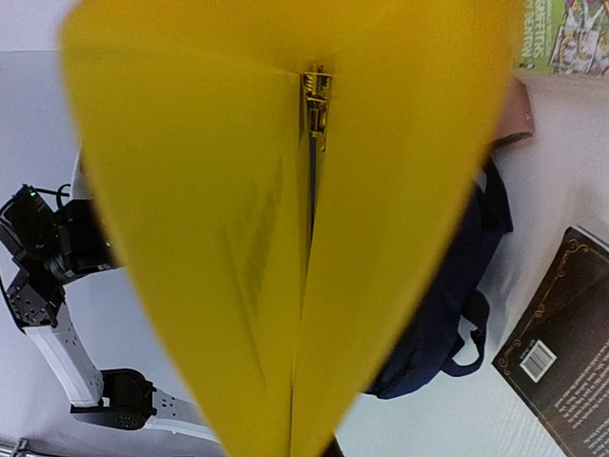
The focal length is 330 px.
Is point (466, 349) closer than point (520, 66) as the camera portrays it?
No

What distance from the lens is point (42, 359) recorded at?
0.563m

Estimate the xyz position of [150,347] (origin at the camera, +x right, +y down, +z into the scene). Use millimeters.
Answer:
(-345, 277, 686)

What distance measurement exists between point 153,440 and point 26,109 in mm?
885

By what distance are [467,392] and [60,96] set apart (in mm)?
893

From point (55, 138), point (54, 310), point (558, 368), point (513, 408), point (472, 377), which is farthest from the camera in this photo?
point (55, 138)

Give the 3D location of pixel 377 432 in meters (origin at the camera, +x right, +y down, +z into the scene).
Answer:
(0.114, 0.292, 0.400)

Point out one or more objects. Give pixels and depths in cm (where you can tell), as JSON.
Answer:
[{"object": "folder", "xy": [285, 190]}, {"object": "bag", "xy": [447, 315], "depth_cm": 23.2}]

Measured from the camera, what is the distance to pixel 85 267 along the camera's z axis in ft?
0.867

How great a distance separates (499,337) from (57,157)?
823mm

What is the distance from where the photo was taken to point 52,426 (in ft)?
1.908

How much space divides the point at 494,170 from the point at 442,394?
0.241 m

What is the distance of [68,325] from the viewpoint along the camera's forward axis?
356mm

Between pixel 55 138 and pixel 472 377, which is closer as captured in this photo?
pixel 472 377

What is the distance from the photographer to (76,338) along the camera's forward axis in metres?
0.375

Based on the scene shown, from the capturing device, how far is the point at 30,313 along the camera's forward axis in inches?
11.75

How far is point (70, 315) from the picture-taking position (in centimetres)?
60.7

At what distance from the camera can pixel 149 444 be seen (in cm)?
69.3
